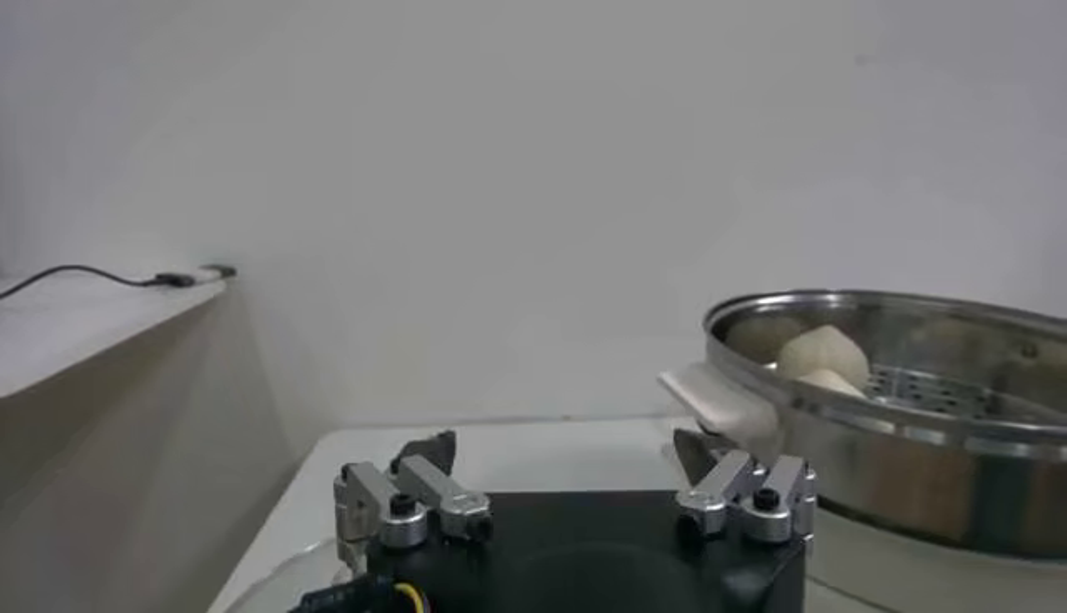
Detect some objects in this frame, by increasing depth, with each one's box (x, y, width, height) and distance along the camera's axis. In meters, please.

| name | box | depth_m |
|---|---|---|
| stainless steel steamer pot | [700, 290, 367, 268] | 0.273 |
| white shelf | [0, 275, 225, 123] | 0.494 |
| black usb cable | [0, 265, 237, 35] | 0.669 |

